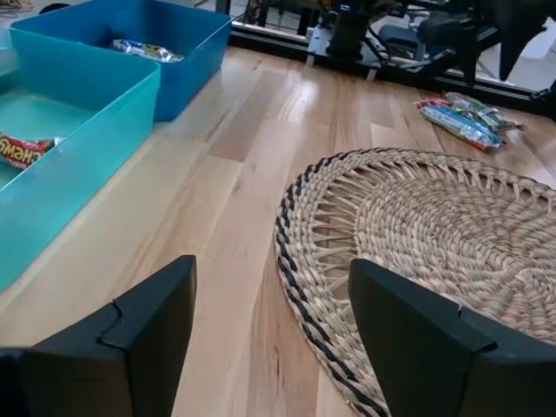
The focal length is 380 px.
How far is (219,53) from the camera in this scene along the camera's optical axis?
1.775ft

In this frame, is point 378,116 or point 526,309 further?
point 378,116

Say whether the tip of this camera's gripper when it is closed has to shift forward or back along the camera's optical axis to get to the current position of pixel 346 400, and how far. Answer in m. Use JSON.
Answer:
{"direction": "forward", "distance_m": 0.089}

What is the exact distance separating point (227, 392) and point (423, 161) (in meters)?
0.341

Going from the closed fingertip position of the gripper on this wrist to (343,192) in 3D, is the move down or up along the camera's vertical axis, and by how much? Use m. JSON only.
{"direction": "up", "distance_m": 0.034}

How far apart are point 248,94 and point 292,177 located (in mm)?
203

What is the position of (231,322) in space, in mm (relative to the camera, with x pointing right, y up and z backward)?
(-29, -68, -223)

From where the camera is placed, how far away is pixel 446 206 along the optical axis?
0.369 metres

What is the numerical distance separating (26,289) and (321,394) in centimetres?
18.0

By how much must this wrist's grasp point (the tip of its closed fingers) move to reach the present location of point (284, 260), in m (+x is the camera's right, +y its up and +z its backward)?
(0.003, -0.017, -0.158)

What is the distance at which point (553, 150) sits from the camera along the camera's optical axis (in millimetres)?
553

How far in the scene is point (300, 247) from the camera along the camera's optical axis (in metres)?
0.280

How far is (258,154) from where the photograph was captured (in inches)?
15.30

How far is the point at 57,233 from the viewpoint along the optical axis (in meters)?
0.248

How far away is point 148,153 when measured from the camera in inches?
13.82

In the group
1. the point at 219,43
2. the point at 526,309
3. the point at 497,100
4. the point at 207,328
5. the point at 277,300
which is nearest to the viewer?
the point at 207,328

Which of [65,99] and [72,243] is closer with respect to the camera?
[72,243]

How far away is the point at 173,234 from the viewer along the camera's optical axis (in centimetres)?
27.2

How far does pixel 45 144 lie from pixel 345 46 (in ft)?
1.703

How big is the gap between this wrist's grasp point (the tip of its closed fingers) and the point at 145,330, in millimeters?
52

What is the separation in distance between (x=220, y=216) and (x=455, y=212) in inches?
8.74

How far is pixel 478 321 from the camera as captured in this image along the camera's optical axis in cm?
7.1

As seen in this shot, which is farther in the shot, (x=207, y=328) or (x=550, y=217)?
(x=550, y=217)

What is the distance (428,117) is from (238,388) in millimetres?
494

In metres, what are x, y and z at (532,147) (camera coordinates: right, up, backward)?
(0.350, 0.084, -0.547)

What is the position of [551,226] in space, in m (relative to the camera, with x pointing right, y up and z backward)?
(0.259, -0.017, -0.376)

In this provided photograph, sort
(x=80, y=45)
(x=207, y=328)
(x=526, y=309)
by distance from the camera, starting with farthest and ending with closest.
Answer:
(x=80, y=45)
(x=526, y=309)
(x=207, y=328)
